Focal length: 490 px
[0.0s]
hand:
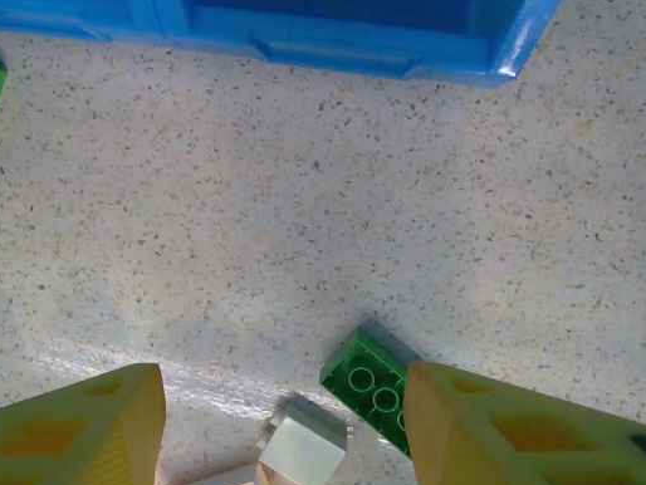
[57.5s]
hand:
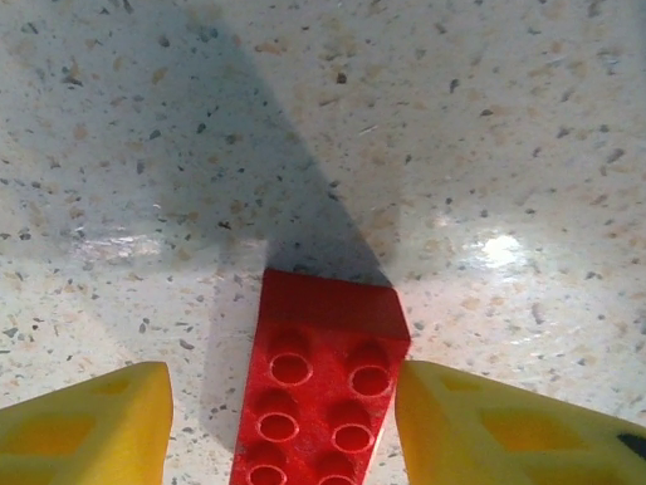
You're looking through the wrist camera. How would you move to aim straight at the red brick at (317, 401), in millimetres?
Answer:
The offset is 7 mm right and 12 mm down.
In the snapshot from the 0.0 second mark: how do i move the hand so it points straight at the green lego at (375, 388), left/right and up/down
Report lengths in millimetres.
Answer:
Shift 50 mm right and 127 mm down.
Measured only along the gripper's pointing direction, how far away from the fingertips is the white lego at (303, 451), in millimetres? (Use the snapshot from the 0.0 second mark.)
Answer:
110 mm.
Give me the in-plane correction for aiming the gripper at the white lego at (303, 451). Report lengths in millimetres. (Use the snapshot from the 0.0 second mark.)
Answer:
About 13 mm right and 165 mm down.
